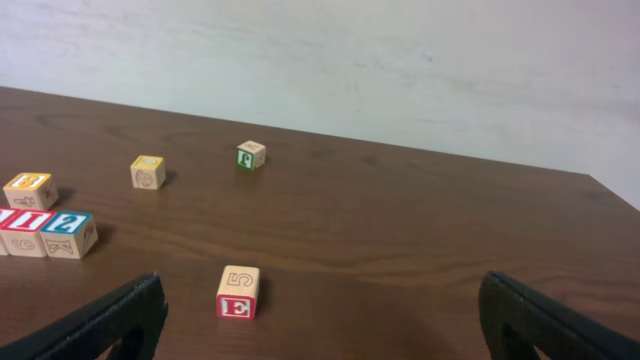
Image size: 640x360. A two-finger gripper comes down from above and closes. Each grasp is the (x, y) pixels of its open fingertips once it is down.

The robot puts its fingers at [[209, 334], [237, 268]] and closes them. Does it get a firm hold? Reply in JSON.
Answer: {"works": true}

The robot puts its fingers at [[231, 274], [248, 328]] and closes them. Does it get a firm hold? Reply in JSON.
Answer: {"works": true}

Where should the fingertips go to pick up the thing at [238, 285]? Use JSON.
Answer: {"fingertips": [[209, 296], [269, 302]]}

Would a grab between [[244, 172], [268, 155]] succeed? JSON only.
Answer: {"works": true}

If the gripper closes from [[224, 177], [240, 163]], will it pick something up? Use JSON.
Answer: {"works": false, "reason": "finger_hits_object"}

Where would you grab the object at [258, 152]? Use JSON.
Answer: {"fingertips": [[230, 160], [271, 162]]}

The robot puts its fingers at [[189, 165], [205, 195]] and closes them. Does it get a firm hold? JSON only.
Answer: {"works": false, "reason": "misses"}

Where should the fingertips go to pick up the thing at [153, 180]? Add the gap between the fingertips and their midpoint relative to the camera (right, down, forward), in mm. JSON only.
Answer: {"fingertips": [[127, 176], [171, 181]], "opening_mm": 53, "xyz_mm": [-209, 1, 403]}

